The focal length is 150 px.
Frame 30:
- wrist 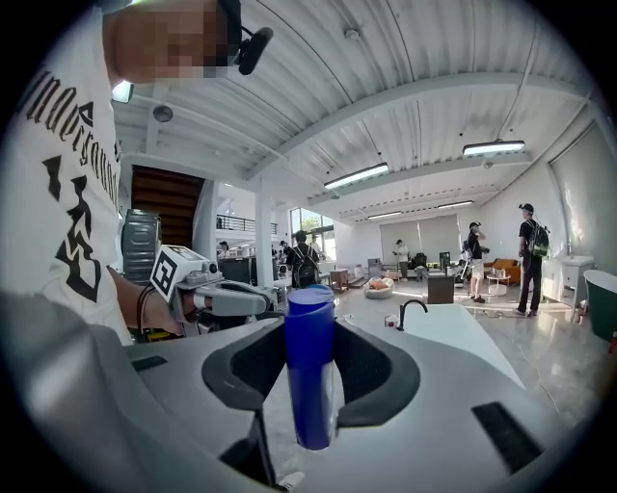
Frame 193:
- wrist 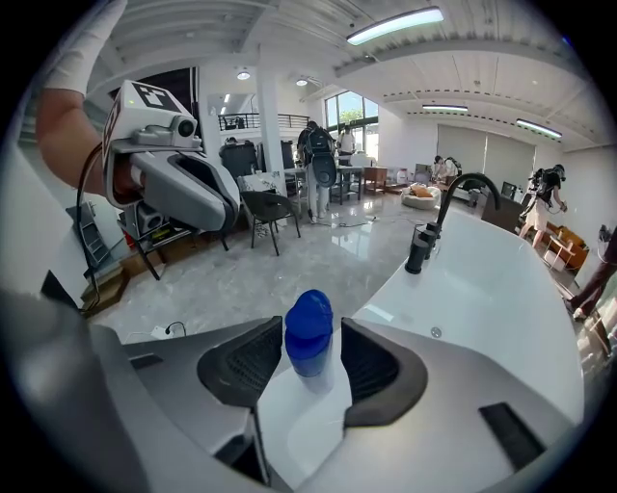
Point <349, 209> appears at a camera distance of 2.73 meters.
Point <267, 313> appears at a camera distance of 0.95 meters.
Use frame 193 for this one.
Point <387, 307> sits 0.27 meters from the camera.
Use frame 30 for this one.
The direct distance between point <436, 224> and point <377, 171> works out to 4.86 meters.
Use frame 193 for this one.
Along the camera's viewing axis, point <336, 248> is 1.60 meters out.
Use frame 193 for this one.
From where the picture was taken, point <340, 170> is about 2.72 meters away.
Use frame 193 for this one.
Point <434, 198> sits 2.43 meters from the camera.
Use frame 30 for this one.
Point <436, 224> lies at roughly 4.83 meters from the camera.
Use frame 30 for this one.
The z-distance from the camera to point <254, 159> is 2.19 meters.
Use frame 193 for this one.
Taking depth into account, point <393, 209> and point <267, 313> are 2.91 meters apart.
